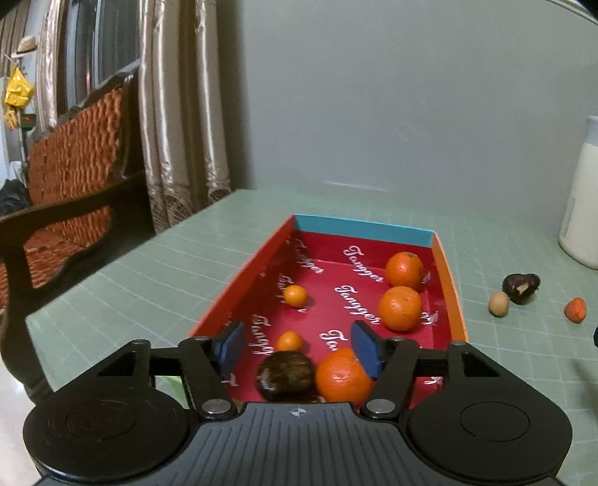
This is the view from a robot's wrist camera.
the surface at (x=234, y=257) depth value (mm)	357
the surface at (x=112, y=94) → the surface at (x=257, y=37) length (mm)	477
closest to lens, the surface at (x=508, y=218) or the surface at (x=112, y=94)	surface at (x=508, y=218)
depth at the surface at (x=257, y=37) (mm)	505
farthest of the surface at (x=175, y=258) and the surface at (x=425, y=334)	surface at (x=175, y=258)
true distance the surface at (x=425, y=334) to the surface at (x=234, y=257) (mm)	246
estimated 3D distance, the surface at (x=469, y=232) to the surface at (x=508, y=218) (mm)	146
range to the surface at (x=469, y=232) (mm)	418
